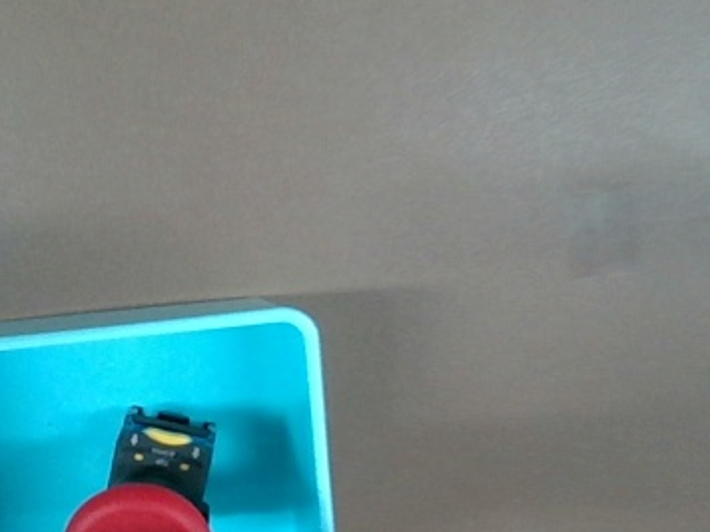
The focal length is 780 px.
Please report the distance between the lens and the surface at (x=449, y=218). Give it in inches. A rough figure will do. 10in from the camera.
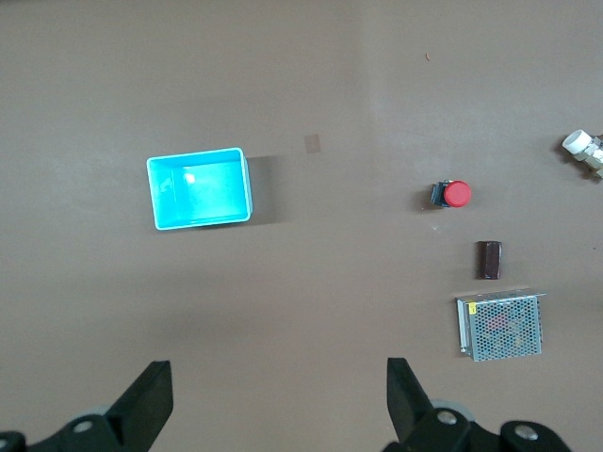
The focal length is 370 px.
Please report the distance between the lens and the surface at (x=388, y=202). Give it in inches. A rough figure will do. 24in from the camera.
